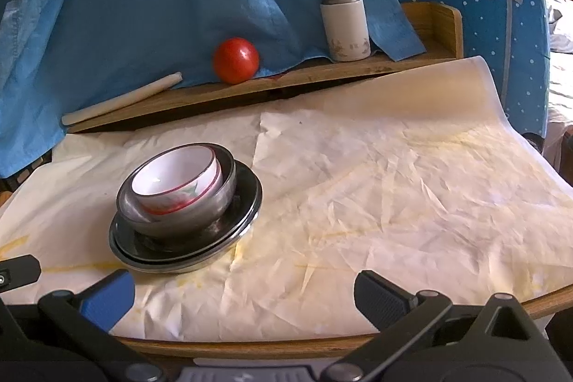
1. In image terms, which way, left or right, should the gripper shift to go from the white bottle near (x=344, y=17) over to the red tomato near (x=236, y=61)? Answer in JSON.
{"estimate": "left"}
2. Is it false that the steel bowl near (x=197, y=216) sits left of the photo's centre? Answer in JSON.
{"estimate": "no"}
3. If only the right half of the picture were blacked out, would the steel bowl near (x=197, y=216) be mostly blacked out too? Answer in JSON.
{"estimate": "no"}
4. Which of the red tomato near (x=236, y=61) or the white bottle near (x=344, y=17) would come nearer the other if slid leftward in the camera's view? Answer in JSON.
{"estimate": "the white bottle"}
